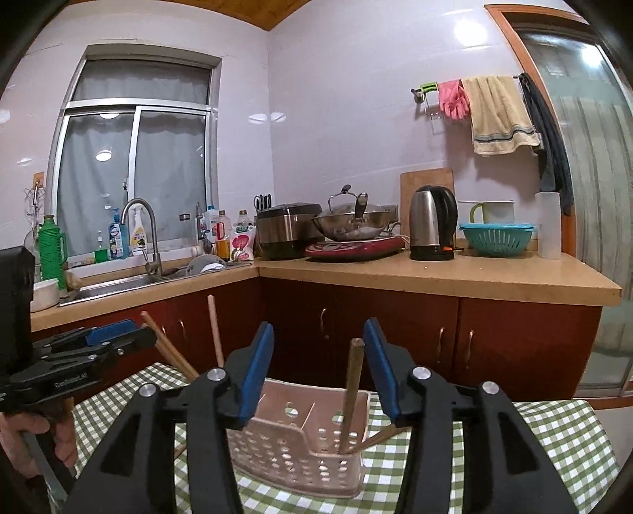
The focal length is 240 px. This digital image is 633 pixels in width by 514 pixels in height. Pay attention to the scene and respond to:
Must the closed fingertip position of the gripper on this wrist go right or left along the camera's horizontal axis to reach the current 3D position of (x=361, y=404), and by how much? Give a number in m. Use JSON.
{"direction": "right", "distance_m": 0.042}

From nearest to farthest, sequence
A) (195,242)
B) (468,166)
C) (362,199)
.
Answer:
(362,199), (468,166), (195,242)

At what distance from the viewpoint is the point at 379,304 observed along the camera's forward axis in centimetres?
59.7

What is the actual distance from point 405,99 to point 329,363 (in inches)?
47.77

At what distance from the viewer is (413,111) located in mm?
917

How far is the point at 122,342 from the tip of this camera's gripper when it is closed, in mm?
151

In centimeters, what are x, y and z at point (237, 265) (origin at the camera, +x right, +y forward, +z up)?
(-33.7, 98.7, 0.7)

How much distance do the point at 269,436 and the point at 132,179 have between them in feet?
4.82

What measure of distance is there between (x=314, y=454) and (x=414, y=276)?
0.43 m

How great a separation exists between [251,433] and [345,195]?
0.75 meters

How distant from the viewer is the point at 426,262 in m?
0.66

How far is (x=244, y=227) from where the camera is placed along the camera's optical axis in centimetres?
121.0

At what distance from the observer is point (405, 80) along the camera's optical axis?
0.89 meters

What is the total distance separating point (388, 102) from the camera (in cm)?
98.3

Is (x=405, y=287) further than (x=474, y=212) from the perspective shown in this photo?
No

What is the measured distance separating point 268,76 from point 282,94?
1.096 feet

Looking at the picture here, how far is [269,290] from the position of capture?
2.980 feet

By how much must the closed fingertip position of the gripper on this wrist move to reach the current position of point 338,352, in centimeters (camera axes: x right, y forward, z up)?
(6.1, 59.2, -22.6)

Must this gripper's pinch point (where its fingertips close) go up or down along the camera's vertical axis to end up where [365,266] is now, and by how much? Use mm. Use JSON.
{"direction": "up", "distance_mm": 39}

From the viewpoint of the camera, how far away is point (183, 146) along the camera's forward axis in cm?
131.6

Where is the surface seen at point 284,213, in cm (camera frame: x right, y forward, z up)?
(-14.2, 99.5, 22.6)

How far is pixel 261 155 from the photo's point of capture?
5.110 feet

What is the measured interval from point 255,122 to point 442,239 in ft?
5.00

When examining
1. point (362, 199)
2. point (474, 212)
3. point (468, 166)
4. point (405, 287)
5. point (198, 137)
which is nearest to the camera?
point (405, 287)

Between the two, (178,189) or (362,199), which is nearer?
(362,199)

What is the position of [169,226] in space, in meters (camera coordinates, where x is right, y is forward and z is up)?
(-0.911, 1.273, 0.248)
